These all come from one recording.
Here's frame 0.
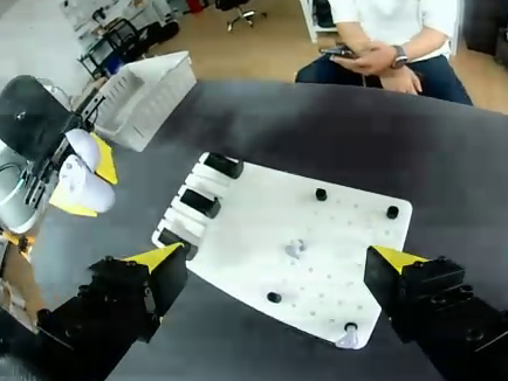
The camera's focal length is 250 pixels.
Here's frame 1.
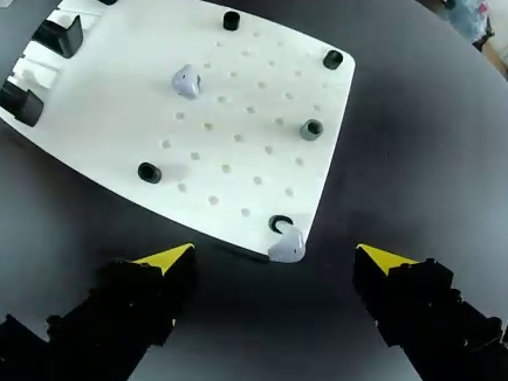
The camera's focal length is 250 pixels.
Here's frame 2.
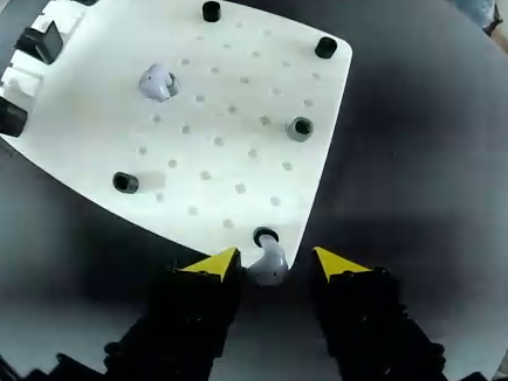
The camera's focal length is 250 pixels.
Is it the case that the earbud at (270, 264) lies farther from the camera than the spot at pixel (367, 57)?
Nope

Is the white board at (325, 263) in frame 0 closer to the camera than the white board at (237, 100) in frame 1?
Nope

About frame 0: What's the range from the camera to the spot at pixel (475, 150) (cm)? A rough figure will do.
21 centimetres

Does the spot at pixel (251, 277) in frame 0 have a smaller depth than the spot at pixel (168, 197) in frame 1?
Nope

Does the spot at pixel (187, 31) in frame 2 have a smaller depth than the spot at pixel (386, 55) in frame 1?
Yep

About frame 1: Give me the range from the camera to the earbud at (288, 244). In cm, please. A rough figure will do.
12 centimetres

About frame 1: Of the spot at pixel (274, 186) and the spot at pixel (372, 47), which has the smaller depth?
The spot at pixel (274, 186)

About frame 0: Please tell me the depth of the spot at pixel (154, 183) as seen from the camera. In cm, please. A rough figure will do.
40 centimetres

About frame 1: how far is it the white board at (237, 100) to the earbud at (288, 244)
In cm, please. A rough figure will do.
9 centimetres

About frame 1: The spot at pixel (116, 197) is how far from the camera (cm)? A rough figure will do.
14 centimetres

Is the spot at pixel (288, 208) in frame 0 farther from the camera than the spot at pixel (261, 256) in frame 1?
Yep

